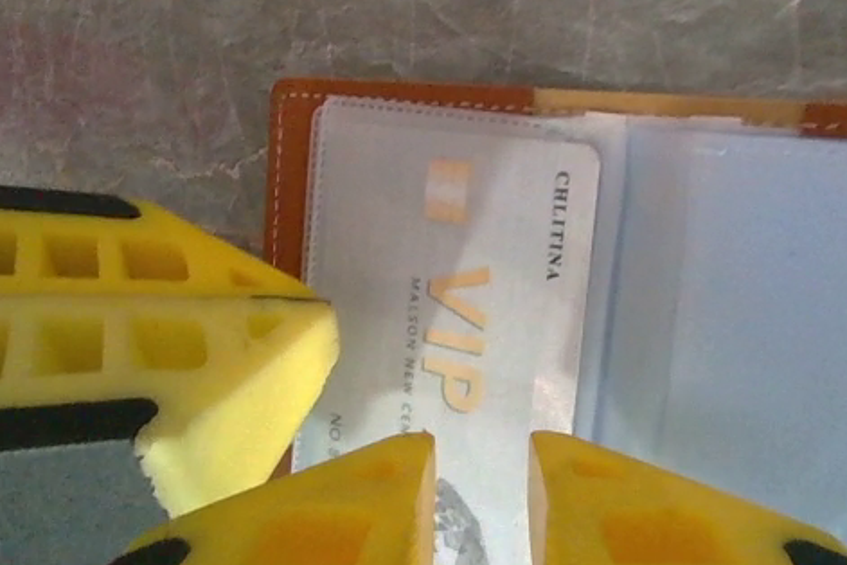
how much further does the gripper need to advance to be level with the pale credit card
A. 4.4 cm B. 8.7 cm
A
The pale credit card — how much sideways and how much up or down to line up, in centimetres?
Left: 0.6 cm, up: 1.5 cm
